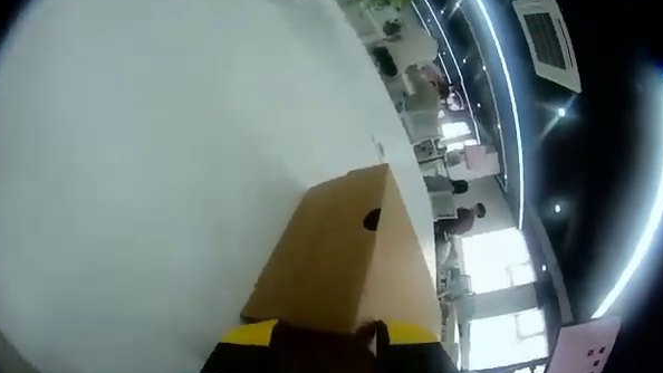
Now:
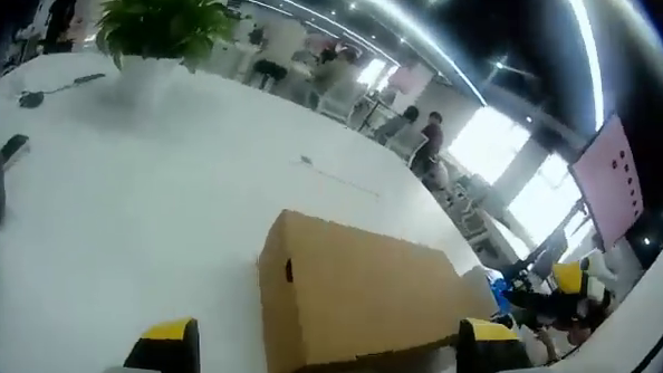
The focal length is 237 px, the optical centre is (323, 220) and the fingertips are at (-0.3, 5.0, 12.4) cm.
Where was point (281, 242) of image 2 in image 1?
[373, 191]
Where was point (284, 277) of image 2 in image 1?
[359, 222]
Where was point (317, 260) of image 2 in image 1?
[391, 228]
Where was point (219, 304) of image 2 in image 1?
[251, 211]
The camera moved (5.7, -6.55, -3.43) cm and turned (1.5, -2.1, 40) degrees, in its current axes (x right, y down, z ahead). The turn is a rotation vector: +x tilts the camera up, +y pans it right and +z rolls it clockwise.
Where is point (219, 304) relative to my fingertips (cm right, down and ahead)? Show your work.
In image 1: (251, 211)
Lens distortion: too large to triangulate
Depth ≈ 22.4 cm
Right of the camera ≈ -11.2 cm
Down from the camera ≈ 9.0 cm
From the fingertips = (right, down, depth) − fingertips = (-11.2, 9.0, 22.4) − (-0.3, 5.0, 12.4) = (-10.9, 4.0, 10.0) cm
Between the fingers? no
